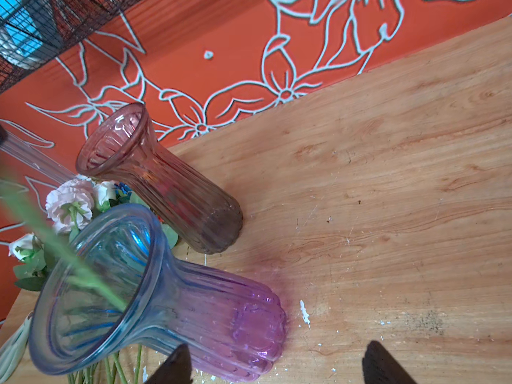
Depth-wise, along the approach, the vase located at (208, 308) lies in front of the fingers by 3.4 in.
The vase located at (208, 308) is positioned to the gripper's left.
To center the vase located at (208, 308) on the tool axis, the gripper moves 2.2 in to the left and 2.7 in down.
